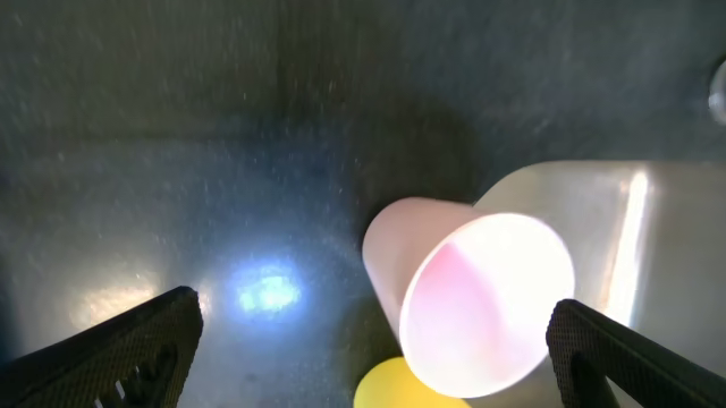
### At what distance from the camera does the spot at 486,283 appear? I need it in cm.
Approximately 17.8 cm.

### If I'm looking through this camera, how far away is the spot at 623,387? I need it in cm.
About 7.0 cm from the camera.

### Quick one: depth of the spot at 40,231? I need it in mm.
160 mm from the camera.

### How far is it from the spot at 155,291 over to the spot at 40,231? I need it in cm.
Roughly 5.5 cm.

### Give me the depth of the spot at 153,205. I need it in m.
Depth: 0.173 m.

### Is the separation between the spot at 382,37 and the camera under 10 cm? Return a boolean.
false

